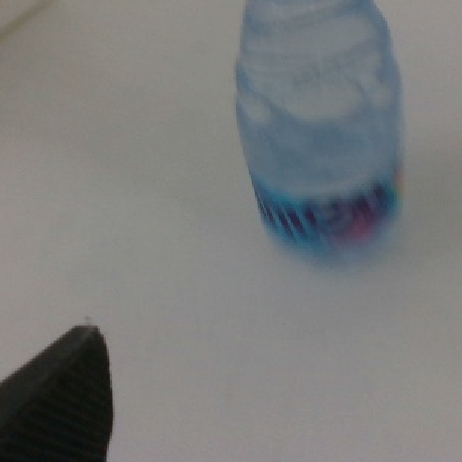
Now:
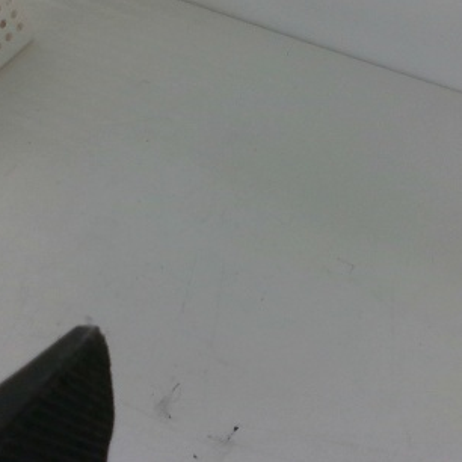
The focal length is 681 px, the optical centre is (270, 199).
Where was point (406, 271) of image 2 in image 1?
out of view
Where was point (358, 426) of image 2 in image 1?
out of view
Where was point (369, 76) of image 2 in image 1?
out of view
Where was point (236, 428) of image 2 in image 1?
out of view
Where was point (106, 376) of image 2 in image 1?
on the gripper
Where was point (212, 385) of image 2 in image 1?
out of view
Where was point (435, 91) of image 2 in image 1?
out of view
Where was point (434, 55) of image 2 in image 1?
out of view
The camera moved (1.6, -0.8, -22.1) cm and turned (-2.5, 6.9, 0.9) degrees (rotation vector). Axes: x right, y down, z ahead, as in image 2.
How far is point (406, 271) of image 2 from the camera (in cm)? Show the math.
Match in image 1: out of view, so can't triangulate
Estimated depth ≈ 51.9 cm
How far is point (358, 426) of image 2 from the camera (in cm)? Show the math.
Match in image 1: out of view, so can't triangulate
Estimated depth ≈ 44.8 cm
